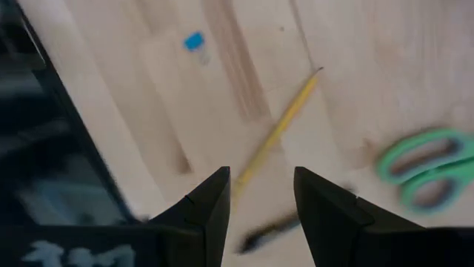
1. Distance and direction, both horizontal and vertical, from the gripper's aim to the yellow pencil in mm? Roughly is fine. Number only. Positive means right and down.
(-6, +72)
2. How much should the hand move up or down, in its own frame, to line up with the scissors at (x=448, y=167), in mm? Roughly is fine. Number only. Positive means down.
+41
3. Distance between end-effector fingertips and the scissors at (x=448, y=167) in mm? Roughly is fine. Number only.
193
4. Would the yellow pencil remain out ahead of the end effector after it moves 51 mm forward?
yes
